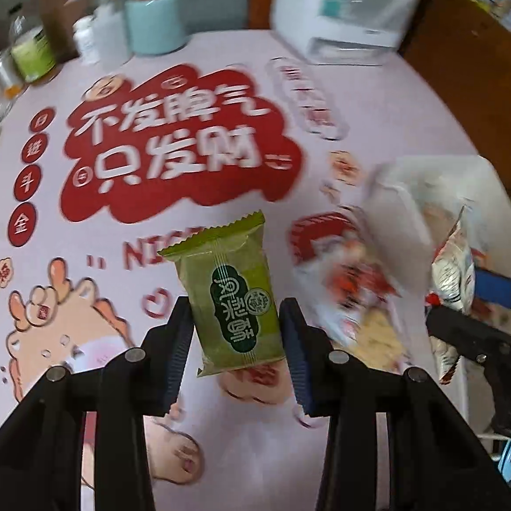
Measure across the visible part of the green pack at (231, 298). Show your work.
Physical size ≈ 6.4 cm
Edge pixels: (209, 228), (253, 365)
Size in the image = sqrt((253 - 209)^2 + (365 - 228)^2) = 144 px
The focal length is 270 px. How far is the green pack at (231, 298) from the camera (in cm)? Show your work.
Distance from the camera = focal length * physical size / size in the image = 270 * 6.4 / 144 = 12.0 cm
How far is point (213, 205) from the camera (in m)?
0.30
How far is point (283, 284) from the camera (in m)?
0.27
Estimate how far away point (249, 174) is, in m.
0.32
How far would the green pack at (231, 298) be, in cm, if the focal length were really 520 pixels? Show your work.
Distance from the camera = focal length * physical size / size in the image = 520 * 6.4 / 144 = 23.1 cm
